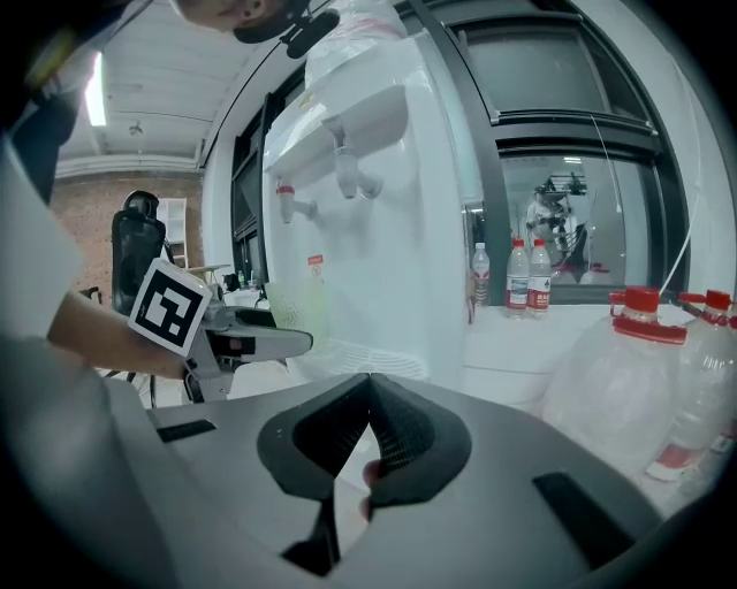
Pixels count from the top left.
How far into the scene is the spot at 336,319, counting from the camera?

The spot at 336,319 sits about 9.7 inches away.

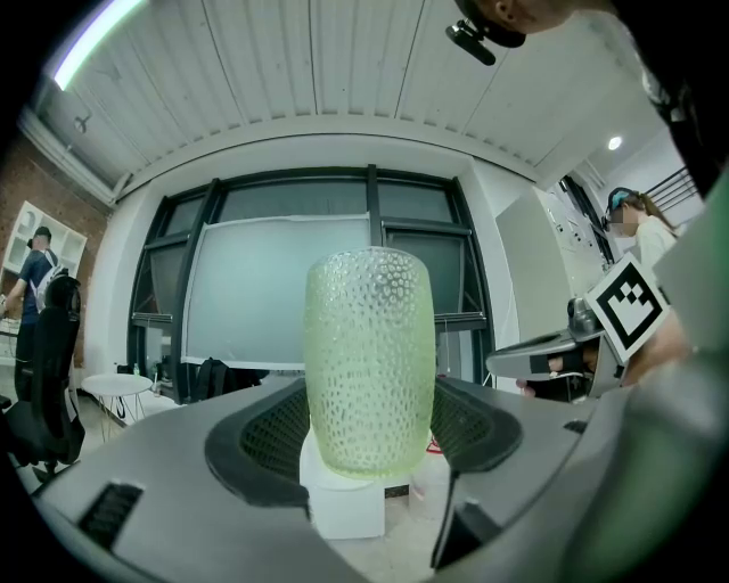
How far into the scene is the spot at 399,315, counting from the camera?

The spot at 399,315 sits about 2.7 inches away.

